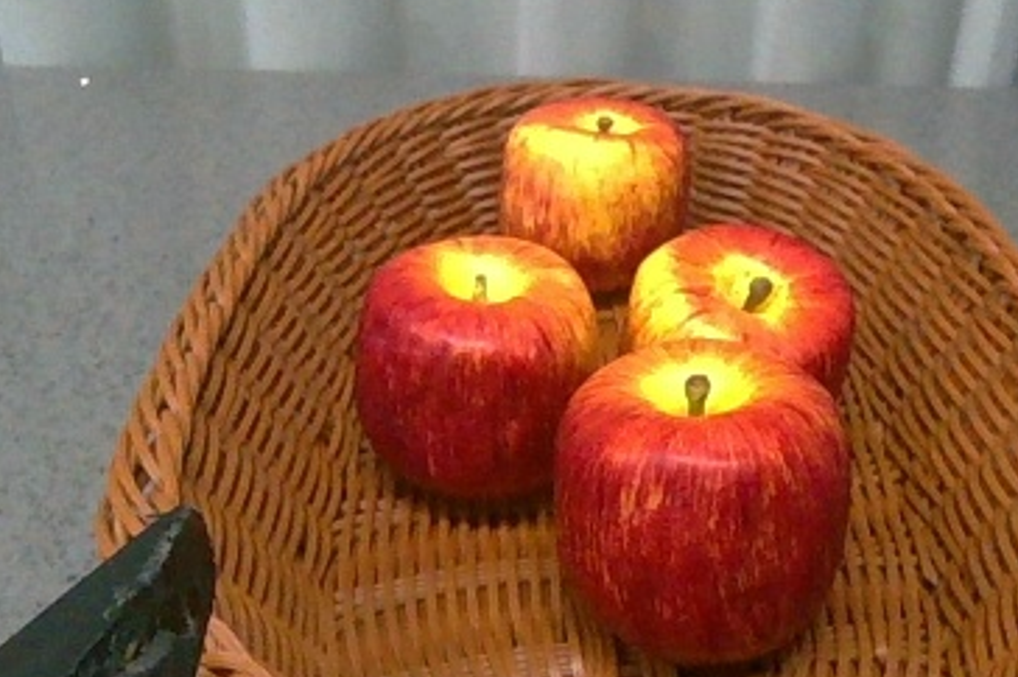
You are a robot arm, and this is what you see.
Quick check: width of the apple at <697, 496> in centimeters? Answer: 6.4 cm or so.
